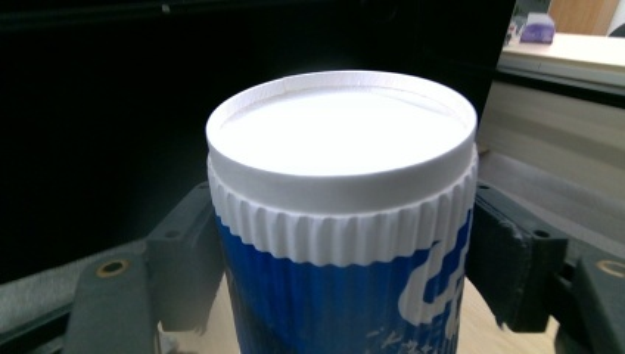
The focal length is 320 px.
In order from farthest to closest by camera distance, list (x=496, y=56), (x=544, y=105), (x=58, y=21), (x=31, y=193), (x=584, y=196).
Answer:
(x=584, y=196) > (x=544, y=105) > (x=496, y=56) > (x=31, y=193) > (x=58, y=21)

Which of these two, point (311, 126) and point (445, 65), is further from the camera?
point (445, 65)

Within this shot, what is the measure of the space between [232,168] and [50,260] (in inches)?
60.10

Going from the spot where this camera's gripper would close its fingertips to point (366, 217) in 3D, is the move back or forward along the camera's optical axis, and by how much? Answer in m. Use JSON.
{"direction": "back", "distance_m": 0.057}

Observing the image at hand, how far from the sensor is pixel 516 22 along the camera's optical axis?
64.20 inches

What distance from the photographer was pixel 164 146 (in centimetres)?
113.9

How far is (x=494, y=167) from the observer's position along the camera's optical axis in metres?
1.909

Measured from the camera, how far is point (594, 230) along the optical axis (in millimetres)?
1415

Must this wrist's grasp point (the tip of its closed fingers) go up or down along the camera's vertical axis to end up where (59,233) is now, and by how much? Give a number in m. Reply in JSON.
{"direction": "down", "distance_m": 0.200}

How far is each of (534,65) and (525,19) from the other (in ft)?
1.242

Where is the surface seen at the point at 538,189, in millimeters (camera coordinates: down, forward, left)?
(69, 1696, -1210)

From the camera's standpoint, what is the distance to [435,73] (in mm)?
1331

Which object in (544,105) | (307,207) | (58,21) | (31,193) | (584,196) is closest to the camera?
(307,207)

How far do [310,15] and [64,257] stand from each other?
1.291 meters

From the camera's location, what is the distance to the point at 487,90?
49.90 inches

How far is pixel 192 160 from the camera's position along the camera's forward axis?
120.8 cm

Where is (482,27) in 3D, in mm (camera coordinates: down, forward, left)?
(-557, 1187, -638)

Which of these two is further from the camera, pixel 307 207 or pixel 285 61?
pixel 285 61

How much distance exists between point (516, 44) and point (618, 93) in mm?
820

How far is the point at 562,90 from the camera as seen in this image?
0.982m

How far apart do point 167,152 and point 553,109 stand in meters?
1.569

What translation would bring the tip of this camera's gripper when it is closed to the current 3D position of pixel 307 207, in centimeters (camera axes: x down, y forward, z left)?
(-0.1, -5.7, 1.0)

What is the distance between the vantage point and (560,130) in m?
1.345

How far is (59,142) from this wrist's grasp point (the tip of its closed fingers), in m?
1.195

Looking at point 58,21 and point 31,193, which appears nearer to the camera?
point 58,21

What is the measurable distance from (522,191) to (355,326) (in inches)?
78.37

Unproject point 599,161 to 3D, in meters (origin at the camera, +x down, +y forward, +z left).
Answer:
(-0.060, 1.260, -1.138)
